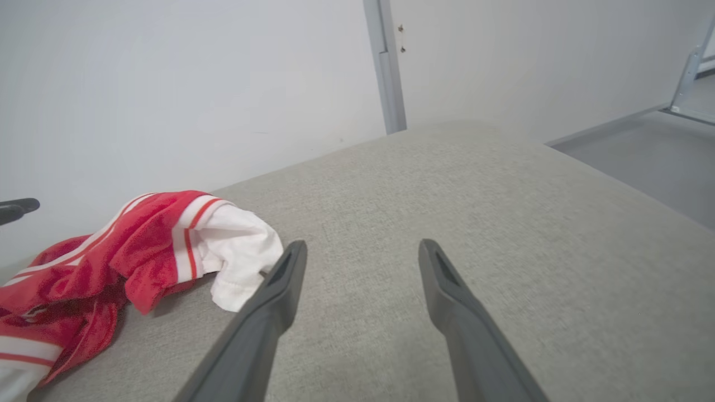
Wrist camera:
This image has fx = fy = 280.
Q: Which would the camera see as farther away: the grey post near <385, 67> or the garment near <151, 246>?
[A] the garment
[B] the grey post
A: B
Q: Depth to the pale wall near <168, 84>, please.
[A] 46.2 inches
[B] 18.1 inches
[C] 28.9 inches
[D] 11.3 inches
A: B
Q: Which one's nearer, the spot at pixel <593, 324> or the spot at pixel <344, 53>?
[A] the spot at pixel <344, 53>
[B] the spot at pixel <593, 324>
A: B
